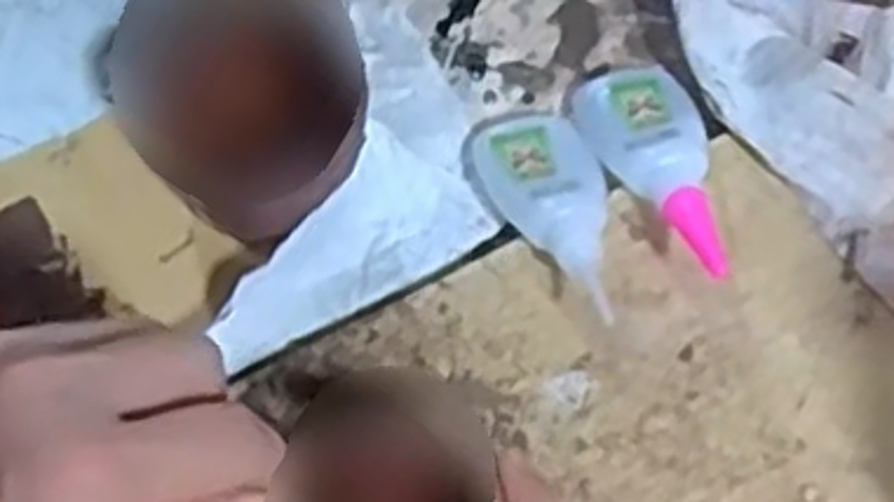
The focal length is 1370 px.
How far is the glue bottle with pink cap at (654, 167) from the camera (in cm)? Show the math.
Endpoints: (583, 79), (728, 271)
Actual size ≈ 8.5 cm
Size in the image = √((728 - 583)² + (271 - 79)²) = 241 px
Depth = focal length × actual size / size in the image = 1370 × 8.5 / 241 = 48.3 cm
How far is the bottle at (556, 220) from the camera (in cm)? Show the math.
Endpoints: (464, 157), (610, 307)
Actual size ≈ 7.3 cm
Size in the image = √((610 - 464)² + (307 - 157)²) = 209 px
Depth = focal length × actual size / size in the image = 1370 × 7.3 / 209 = 47.9 cm
